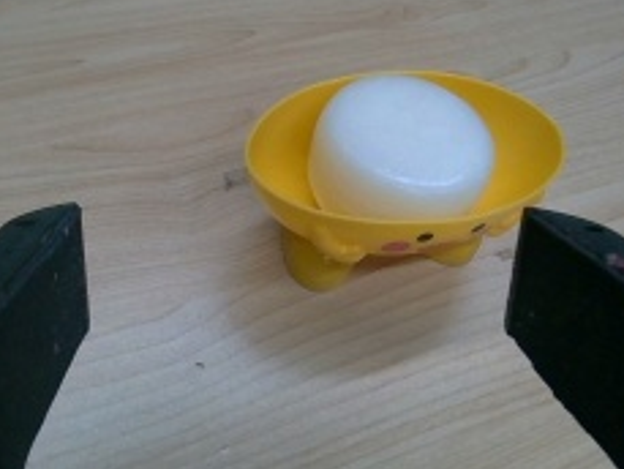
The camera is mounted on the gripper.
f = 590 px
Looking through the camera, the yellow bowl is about 0.205 meters away.
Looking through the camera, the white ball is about 0.206 meters away.
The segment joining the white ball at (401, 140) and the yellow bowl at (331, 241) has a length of 0.043 meters.
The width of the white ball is 0.064 meters.
